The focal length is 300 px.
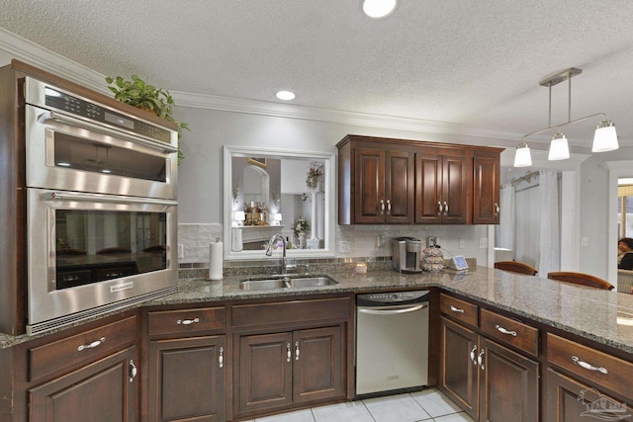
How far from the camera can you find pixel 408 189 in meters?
2.82

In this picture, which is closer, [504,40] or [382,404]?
[504,40]

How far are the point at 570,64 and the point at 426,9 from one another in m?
1.24

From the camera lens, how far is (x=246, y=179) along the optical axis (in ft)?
14.1

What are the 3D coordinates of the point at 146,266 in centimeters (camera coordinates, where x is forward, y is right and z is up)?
(186, -106, -35)

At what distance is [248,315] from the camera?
6.68ft

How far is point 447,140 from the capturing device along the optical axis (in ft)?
11.0

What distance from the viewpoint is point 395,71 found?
2146mm

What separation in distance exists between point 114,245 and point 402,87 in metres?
2.31

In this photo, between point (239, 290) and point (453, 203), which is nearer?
point (239, 290)

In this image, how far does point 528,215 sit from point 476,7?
5.14 m

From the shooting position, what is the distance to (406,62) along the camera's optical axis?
2023 mm

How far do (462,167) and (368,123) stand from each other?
104 cm

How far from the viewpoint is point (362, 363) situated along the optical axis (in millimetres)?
2260

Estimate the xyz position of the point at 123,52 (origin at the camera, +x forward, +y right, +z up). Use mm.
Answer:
(1908, -1240, 1015)

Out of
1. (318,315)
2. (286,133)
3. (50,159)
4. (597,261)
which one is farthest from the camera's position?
(597,261)

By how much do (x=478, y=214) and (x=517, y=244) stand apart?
3556 mm

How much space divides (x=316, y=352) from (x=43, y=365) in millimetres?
1539

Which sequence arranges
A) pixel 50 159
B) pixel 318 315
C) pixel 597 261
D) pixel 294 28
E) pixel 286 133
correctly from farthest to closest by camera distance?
pixel 597 261
pixel 286 133
pixel 318 315
pixel 294 28
pixel 50 159

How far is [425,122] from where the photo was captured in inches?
126

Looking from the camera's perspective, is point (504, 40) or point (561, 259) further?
point (561, 259)

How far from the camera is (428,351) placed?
242 centimetres

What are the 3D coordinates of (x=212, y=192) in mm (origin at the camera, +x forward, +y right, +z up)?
(2662, -933, 168)
